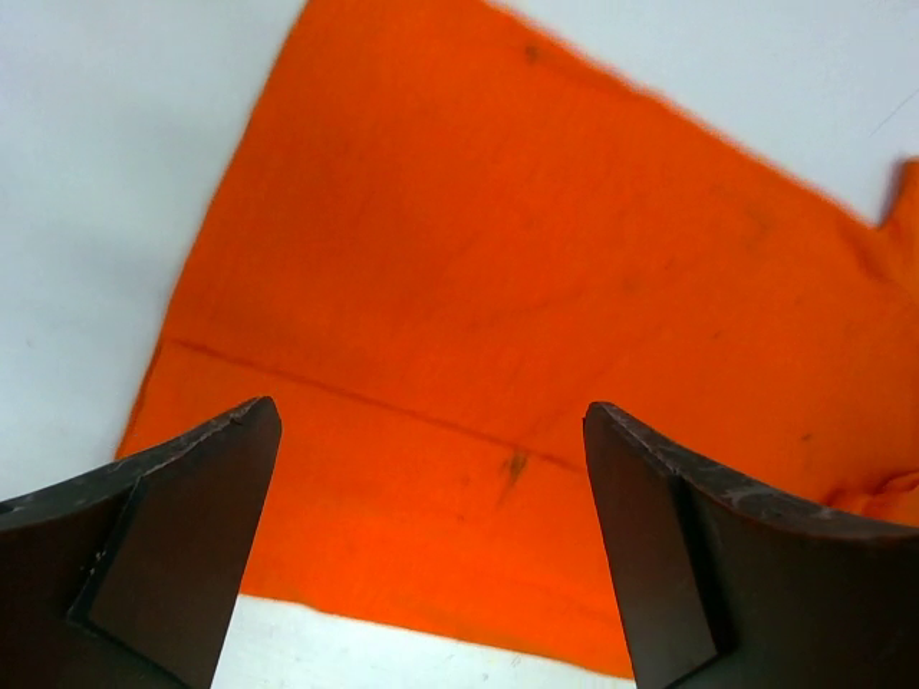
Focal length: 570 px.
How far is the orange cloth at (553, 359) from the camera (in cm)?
31.6
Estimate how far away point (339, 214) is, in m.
0.28
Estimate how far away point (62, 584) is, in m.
0.07
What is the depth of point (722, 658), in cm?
7.6
